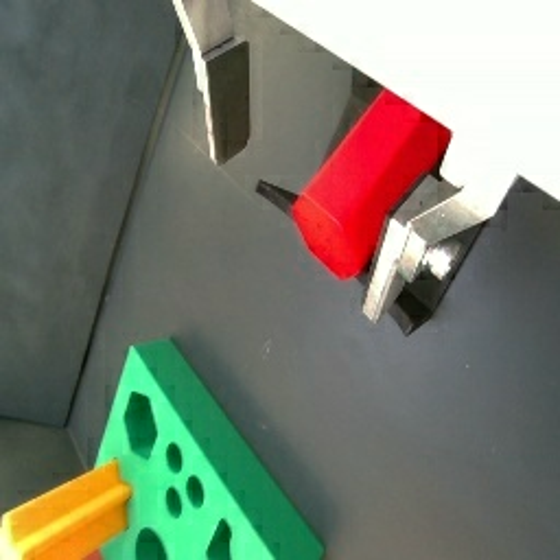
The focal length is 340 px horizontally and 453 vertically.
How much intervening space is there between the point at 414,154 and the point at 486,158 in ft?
0.375

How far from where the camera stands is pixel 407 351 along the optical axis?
251mm

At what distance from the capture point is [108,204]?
0.413 m

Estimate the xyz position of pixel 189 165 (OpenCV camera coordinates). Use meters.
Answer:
(-0.091, -0.095, 0.370)

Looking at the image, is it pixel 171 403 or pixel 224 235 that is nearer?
pixel 171 403

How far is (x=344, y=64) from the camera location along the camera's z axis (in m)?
0.274

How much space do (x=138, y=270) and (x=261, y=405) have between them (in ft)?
0.675

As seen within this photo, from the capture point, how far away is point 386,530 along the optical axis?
260mm

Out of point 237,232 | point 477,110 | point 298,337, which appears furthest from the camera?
point 237,232

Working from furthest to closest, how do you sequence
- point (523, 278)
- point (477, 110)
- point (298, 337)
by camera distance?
point (298, 337), point (523, 278), point (477, 110)

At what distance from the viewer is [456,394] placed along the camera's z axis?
234mm

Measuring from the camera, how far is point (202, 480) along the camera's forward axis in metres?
0.296

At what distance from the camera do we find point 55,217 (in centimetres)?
40.8

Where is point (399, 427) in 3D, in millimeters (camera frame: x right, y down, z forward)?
(94, 81, 255)

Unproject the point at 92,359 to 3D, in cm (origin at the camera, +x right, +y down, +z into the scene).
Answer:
(-25.2, 8.1, 47.6)

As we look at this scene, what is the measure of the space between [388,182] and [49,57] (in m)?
0.364

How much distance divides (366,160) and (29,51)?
36.5 centimetres

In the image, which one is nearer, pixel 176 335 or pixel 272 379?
pixel 272 379

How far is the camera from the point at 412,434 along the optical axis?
0.250 meters

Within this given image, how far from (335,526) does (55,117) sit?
0.418 metres

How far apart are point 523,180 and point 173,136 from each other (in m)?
0.326

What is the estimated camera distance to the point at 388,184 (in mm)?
183
